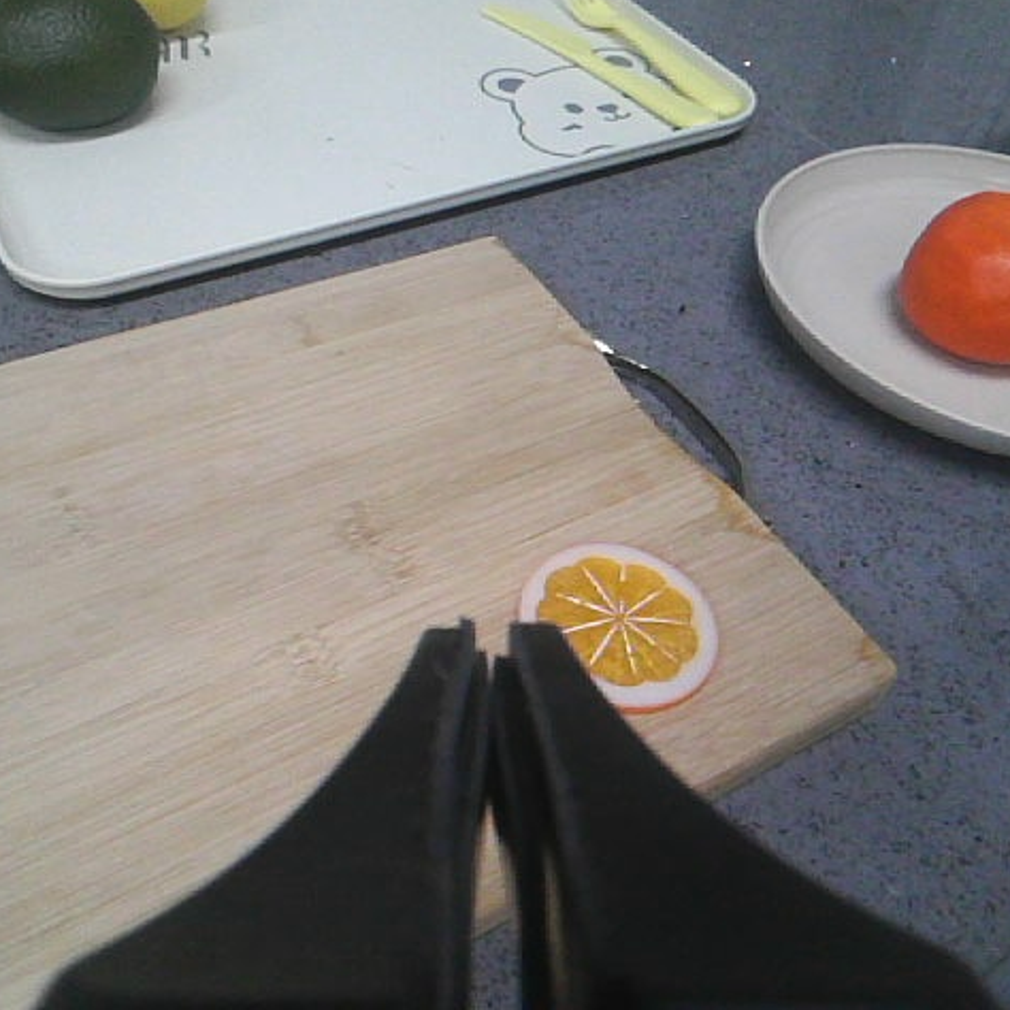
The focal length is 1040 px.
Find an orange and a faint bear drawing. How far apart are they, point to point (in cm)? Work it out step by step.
Orange: pixel (1002, 273), depth ≈ 39.3 cm
Faint bear drawing: pixel (569, 116), depth ≈ 54.3 cm
Gap across the image ≈ 18.4 cm
Depth gap = 54.3 − 39.3 = 15.0 cm
Straight-line distance = √(gap across the image² + depth gap²) = √(18.4² + 15.0²) = 23.7 cm
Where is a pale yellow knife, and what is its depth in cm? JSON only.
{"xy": [646, 92], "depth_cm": 55.8}
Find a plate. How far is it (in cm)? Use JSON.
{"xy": [840, 222], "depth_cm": 48.2}
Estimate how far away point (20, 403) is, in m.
0.355
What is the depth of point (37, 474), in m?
0.334
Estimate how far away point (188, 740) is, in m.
0.276
